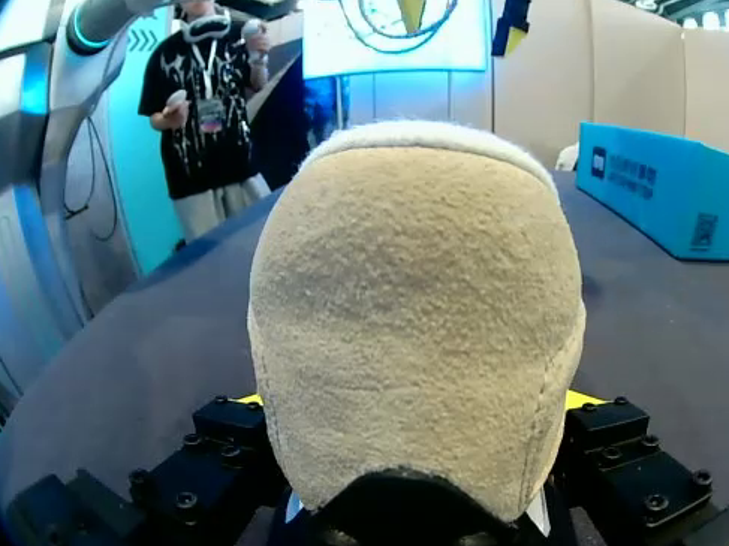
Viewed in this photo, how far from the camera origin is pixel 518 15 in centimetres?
19.2

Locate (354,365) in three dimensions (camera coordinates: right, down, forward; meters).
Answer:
(-0.002, 0.016, 0.053)

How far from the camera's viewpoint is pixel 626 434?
2.02 inches

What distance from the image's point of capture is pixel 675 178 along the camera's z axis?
0.214m

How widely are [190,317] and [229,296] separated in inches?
1.65

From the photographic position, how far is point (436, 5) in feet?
4.064

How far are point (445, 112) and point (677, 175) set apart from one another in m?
1.698

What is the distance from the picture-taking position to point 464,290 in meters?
0.049

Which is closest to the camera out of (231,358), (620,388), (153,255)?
(620,388)

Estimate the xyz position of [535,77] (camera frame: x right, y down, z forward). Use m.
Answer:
(0.956, -1.185, 1.404)

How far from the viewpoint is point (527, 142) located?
1623mm

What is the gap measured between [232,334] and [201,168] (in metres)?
0.931

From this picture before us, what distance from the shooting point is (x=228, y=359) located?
191 mm

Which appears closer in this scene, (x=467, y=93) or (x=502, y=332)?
(x=502, y=332)

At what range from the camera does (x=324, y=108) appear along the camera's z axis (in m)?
1.903

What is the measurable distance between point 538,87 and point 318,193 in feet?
6.650

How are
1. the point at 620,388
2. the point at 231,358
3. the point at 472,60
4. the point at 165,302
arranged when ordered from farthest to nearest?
the point at 472,60, the point at 165,302, the point at 231,358, the point at 620,388

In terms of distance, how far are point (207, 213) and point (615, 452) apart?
1.154 meters

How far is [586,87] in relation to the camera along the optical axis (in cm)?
130.3

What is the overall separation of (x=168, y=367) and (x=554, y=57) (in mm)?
2130

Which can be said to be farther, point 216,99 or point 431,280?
point 216,99

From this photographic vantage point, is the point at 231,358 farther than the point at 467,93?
No

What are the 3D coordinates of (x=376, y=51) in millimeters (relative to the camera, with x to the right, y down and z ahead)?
(10, -1212, 1427)
